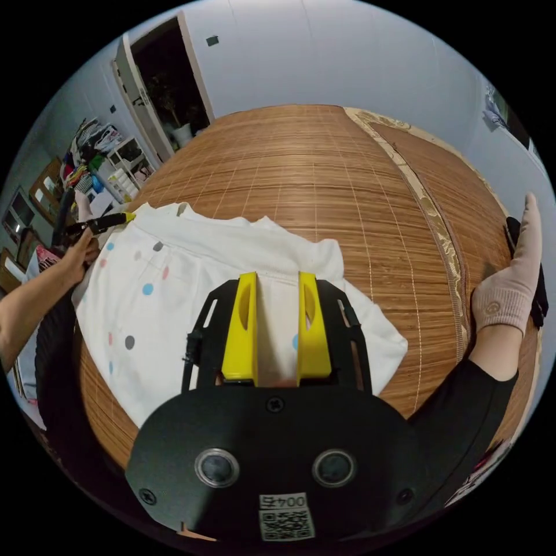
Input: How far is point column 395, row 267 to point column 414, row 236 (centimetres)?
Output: I'd say 9.0 centimetres.
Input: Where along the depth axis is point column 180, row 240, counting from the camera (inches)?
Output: It's 9.3 inches away.
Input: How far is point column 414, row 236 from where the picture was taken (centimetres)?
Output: That's 22.0 centimetres.
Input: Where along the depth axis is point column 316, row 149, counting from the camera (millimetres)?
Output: Point column 316, row 149 sits about 367 millimetres away.
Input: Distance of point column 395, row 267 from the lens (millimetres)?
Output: Estimated at 205 millimetres.
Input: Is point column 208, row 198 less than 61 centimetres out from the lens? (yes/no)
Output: Yes.
